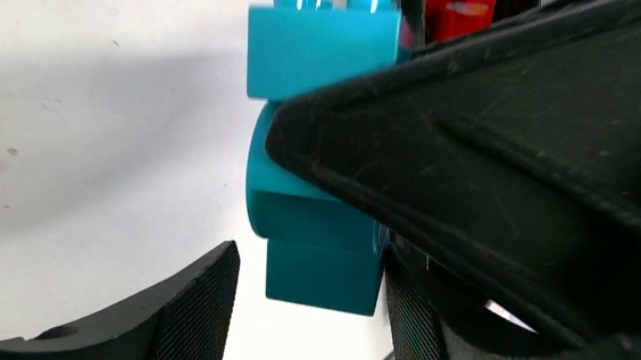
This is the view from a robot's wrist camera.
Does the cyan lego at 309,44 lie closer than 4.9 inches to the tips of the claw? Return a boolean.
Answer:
true
